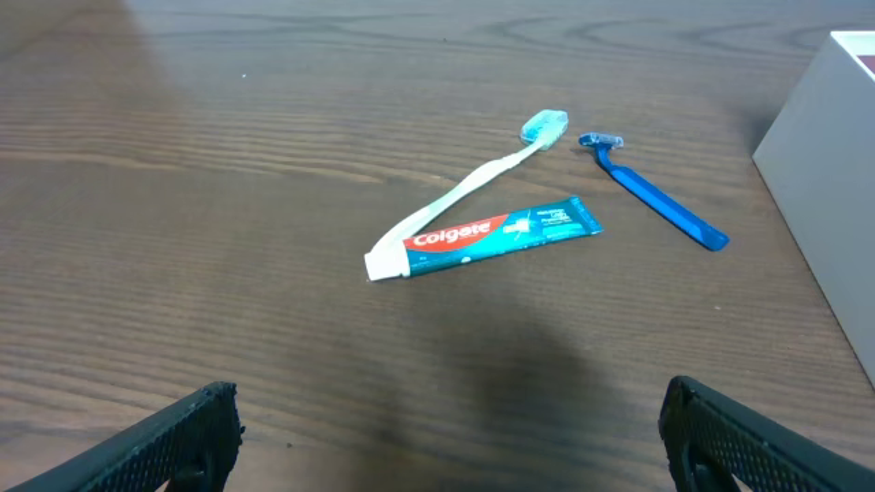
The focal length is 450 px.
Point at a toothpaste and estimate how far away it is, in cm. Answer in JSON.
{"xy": [551, 223], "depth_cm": 27.5}
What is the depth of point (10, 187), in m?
0.333
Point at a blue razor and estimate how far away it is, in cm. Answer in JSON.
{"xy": [603, 142], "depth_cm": 32.4}
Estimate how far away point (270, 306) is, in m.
0.256
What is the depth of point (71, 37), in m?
0.500
